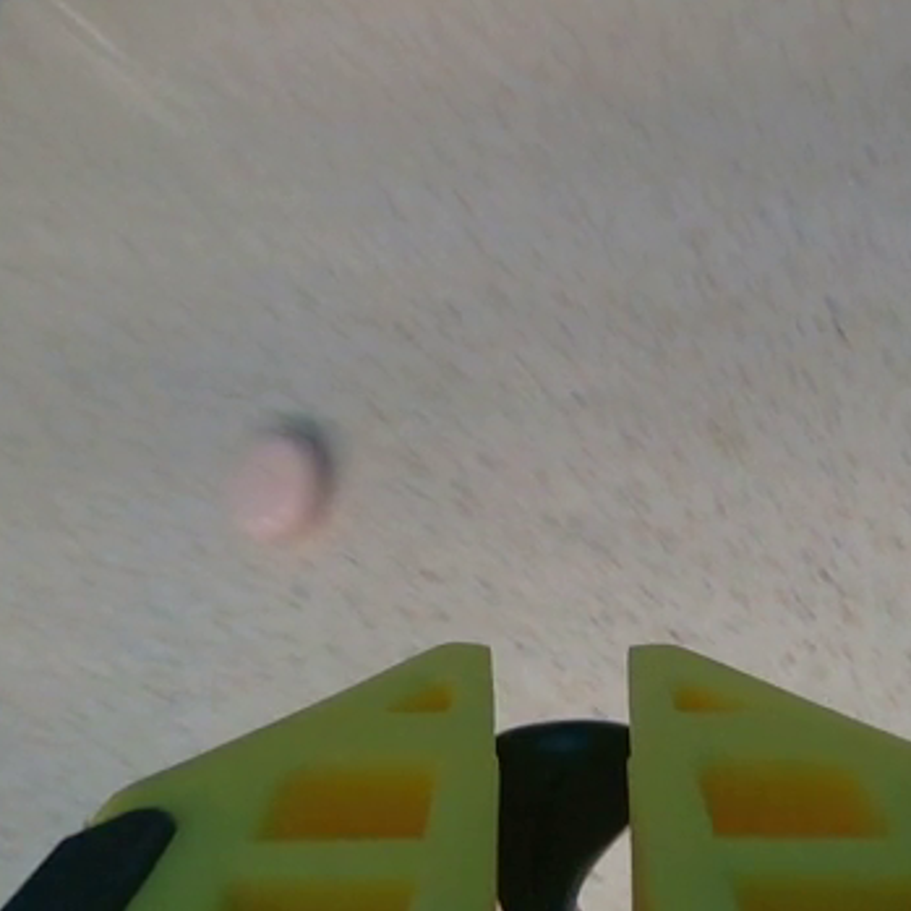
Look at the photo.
<question>Is the pale pinkish earbud near (x=283, y=481) or the black earbud near (x=562, y=797) the nearer one?</question>
<answer>black earbud</answer>
<question>Let's figure out how wide the pale pinkish earbud near (x=283, y=481) is. I need it in inches. Roughly is fine. Digits only.</question>
<answer>2</answer>
<question>How long would a straight line from the black earbud near (x=562, y=797) to the pale pinkish earbud near (x=283, y=481) be in inches? Roughly is fine. Digits only.</question>
<answer>15</answer>
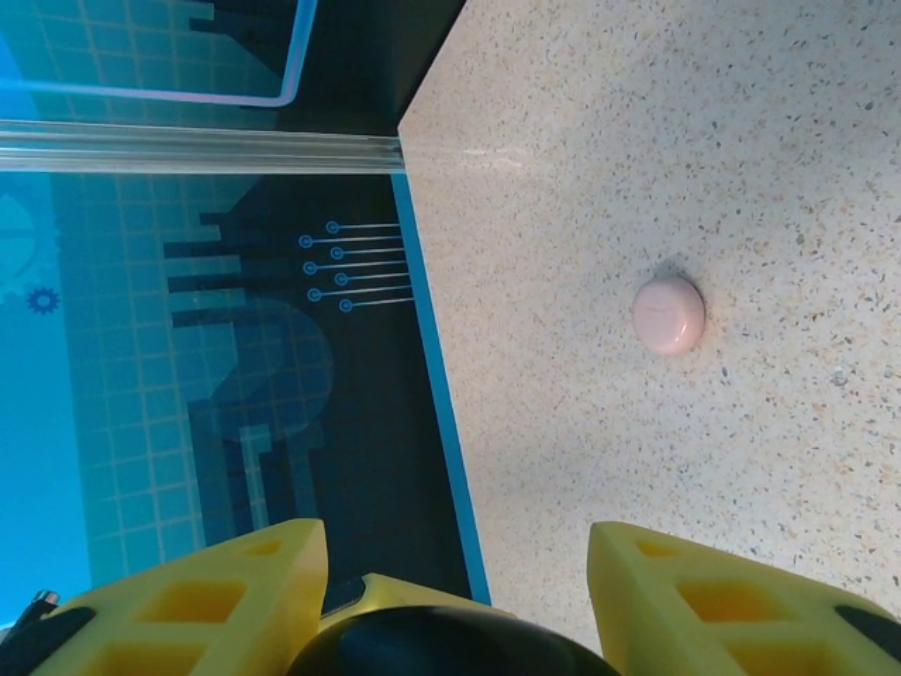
<question>Let's figure out how wide the closed pale pink round case near (x=669, y=314) is. I need it in inches. Roughly is fine. Digits only.</question>
<answer>2</answer>
